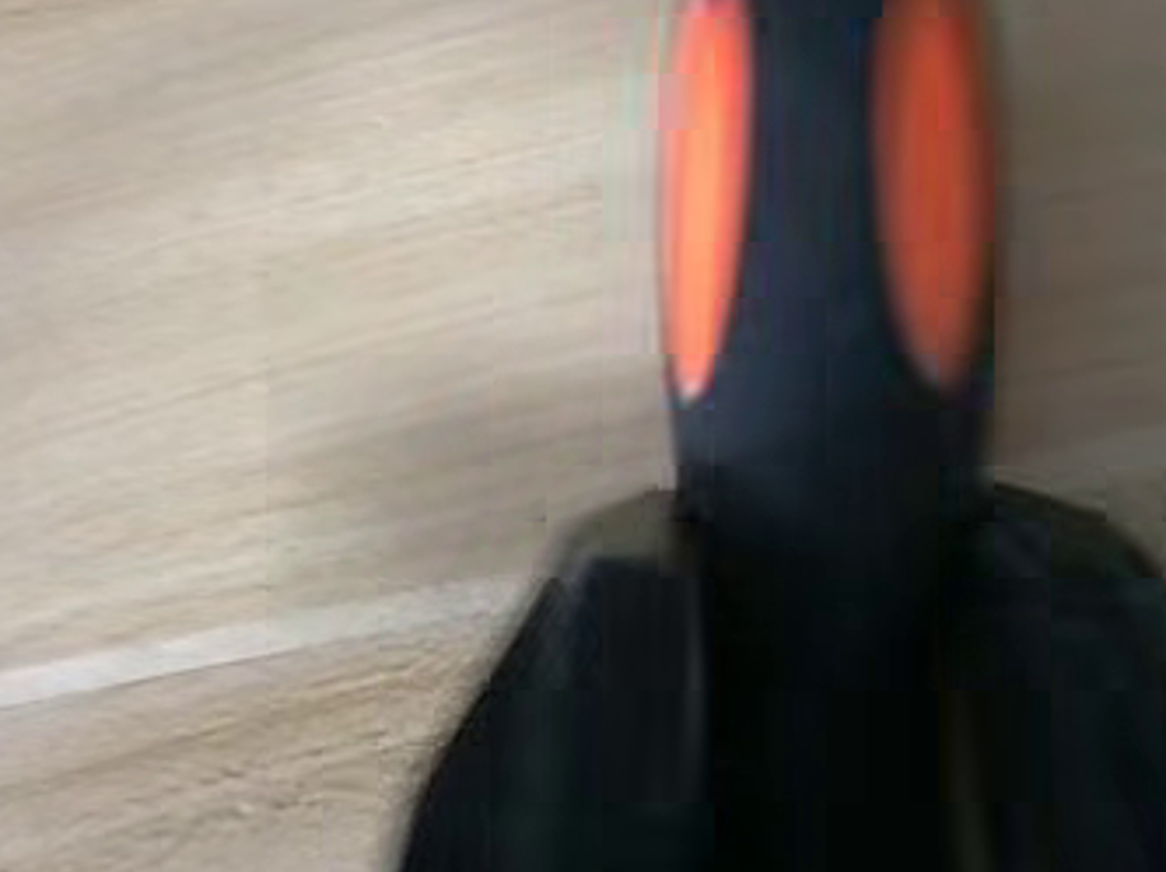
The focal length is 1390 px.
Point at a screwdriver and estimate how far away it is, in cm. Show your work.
Location: (817, 376)
Edge pixels: (688, 520), (961, 520)
Size in pixels = 961 - 688 = 273 px
Actual size ≈ 1.9 cm
Distance = focal length × actual size / size in pixels = 1390 × 1.9 / 273 = 9.7 cm
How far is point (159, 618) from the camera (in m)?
0.123
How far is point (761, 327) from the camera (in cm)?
9.3
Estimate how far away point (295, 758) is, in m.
0.118
